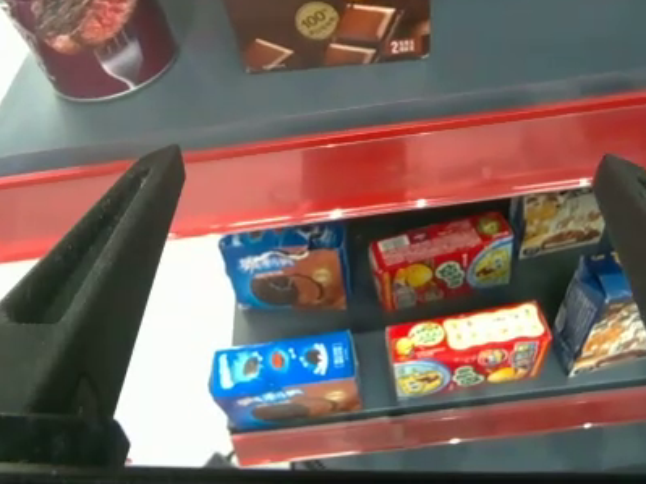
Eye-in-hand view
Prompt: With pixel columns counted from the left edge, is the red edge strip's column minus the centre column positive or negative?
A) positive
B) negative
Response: A)

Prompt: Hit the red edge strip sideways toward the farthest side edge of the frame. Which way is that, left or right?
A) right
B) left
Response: B)

